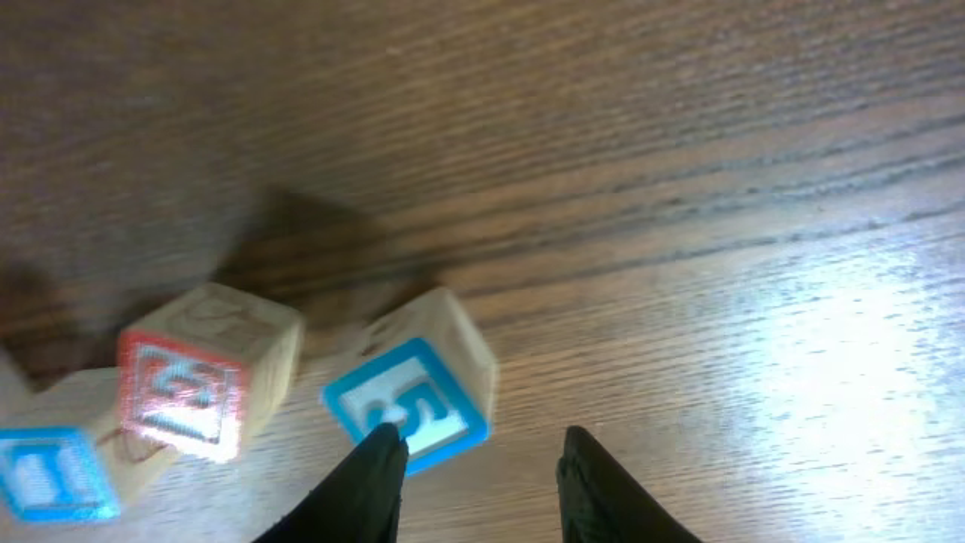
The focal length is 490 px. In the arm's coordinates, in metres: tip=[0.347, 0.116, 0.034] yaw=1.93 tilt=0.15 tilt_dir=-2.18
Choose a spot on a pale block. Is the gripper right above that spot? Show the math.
Pale block: at (208, 352)
Where the gripper would land: (485, 394)
Gap right in the picture ≈ -0.062 m
Gap up in the picture ≈ 0.011 m
Picture right, in the arm's axes = (cos(yaw), sin(yaw)) = (cos(1.93), sin(1.93)) = (-0.352, 0.936)
Picture up, in the arm's axes = (-sin(yaw), cos(yaw)) = (-0.936, -0.352)
Move = gap right · picture right + gap up · picture up = -0.062 · (-0.352, 0.936) + 0.011 · (-0.936, -0.352) = (0.012, -0.062) m
Target = tip + move = (0.347, 0.116) + (0.012, -0.062) = (0.359, 0.054) m
Length of the move = √(0.012² + (-0.062)²) = 0.063 m
Lined up (within 0.02 m)? 0.063 ≥ 0.02, so no
